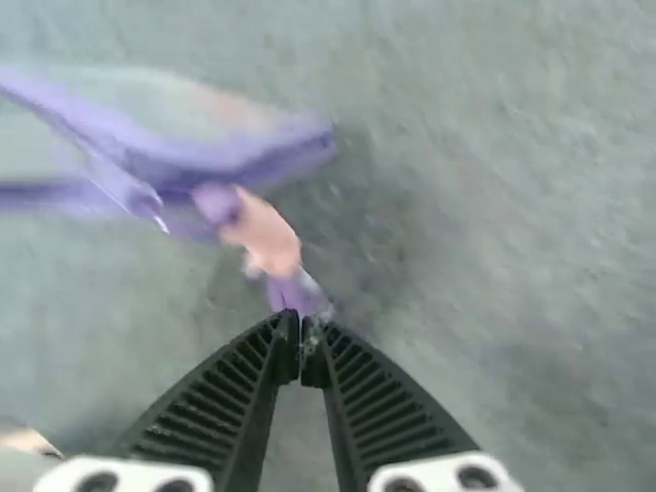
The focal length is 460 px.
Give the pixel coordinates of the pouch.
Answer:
[155,123]

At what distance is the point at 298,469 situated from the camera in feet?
0.81

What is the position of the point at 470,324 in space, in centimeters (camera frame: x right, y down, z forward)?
(7.6, 4.5, 26.6)

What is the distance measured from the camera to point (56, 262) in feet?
1.00

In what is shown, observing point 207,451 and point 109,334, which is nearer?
point 207,451

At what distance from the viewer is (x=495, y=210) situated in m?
0.29

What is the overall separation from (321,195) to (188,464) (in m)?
0.24

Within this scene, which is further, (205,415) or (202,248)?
(202,248)

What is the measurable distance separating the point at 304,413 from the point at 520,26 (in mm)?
303

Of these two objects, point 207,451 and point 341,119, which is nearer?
point 207,451

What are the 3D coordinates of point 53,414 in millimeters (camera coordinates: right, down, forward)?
(-166, 98, 270)

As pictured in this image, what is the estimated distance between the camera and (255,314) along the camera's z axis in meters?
0.28

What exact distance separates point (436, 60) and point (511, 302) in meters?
0.18

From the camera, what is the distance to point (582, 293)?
0.27 meters

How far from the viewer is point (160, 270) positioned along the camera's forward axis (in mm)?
296

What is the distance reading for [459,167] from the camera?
30.1cm

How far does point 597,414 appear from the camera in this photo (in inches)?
9.63

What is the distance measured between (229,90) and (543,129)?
0.726 feet
